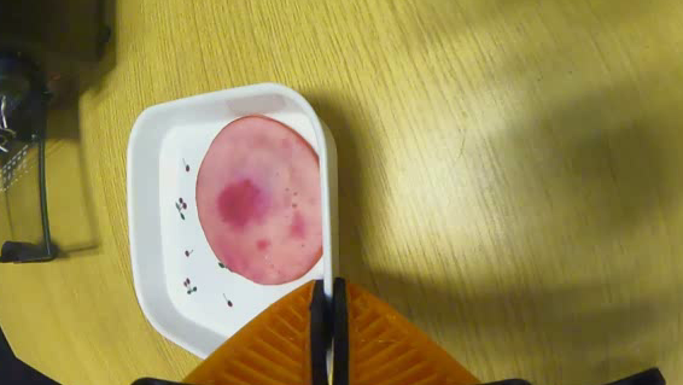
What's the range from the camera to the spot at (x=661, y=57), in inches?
I'd estimate 5 in.

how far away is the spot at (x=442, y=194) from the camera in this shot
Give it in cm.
About 16 cm from the camera.

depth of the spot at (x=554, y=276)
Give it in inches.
The spot at (x=554, y=276) sits about 6 in away.

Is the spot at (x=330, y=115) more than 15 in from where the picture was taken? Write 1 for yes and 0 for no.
0

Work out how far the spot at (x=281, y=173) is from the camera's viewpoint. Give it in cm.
Estimated at 18 cm.

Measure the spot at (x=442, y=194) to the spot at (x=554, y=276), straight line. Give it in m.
Somewhere around 0.06 m.

